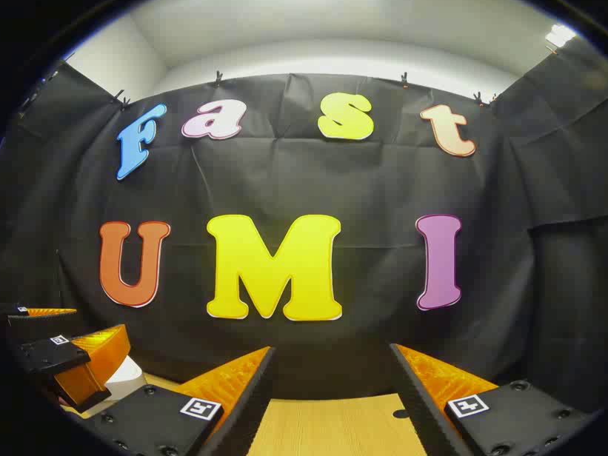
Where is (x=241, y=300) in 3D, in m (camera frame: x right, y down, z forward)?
(-0.164, 0.206, 0.568)

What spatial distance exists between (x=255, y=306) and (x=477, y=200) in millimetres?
782

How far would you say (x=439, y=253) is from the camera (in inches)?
22.60

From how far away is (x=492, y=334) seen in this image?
1.641ft

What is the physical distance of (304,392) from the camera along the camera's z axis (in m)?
0.54

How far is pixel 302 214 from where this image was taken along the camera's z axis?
2.067 ft

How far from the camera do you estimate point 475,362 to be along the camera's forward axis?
1.608ft

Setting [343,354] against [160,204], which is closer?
[343,354]

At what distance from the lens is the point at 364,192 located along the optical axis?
0.66 metres

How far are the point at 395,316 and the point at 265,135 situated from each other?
735 millimetres

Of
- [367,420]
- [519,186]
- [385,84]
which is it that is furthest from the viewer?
[385,84]

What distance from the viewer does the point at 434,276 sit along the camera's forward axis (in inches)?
22.04

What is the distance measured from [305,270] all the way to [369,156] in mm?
447

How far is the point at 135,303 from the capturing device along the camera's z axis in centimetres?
54.4

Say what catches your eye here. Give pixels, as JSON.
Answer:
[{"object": "white bin", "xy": [124, 377]}]

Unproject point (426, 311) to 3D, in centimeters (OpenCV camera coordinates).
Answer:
(33.0, 25.7, 54.6)

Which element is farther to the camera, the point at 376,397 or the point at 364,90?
the point at 364,90

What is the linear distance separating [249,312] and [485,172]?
95.5cm
